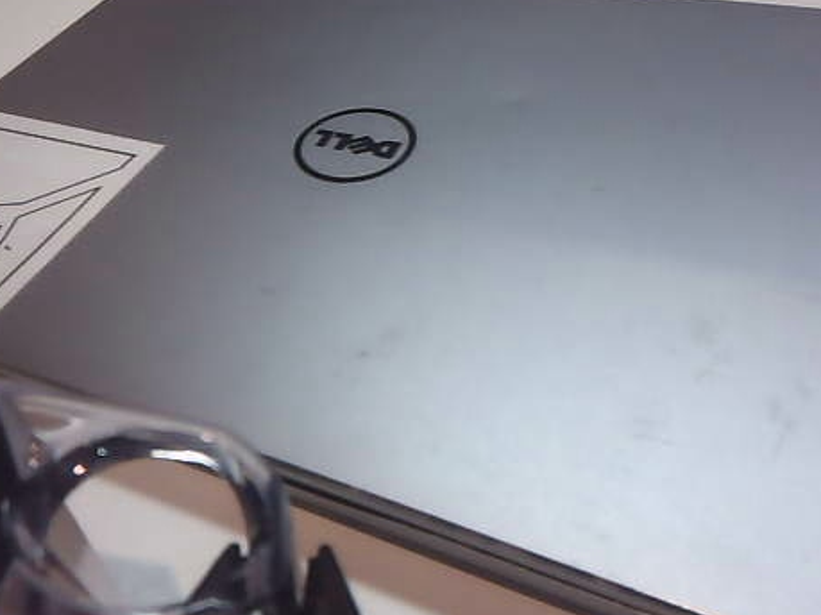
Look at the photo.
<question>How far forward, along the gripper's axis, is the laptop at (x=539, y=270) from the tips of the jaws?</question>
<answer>11.9 cm.</answer>
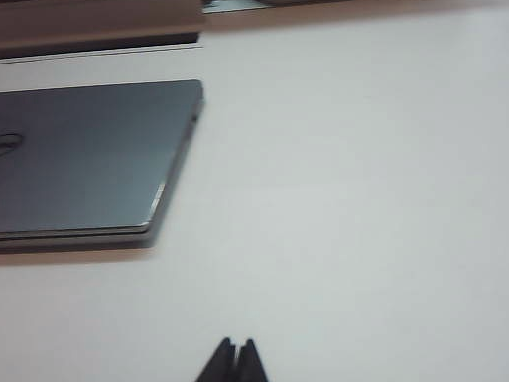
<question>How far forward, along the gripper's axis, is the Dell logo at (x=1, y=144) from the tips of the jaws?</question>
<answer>28.8 cm.</answer>
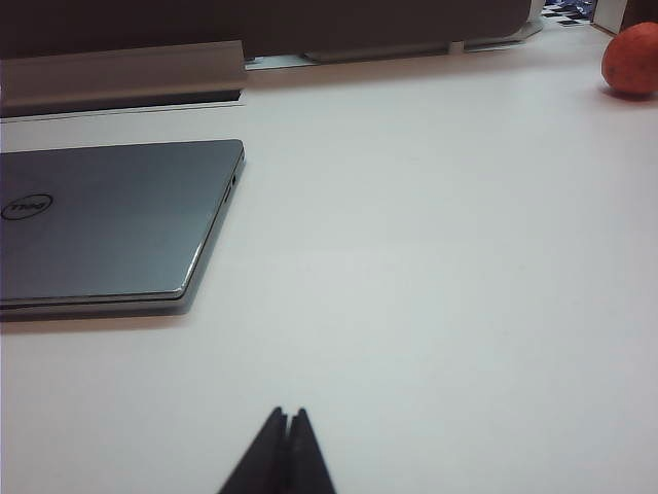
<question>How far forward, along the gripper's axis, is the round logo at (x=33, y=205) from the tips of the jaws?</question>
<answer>28.3 cm.</answer>
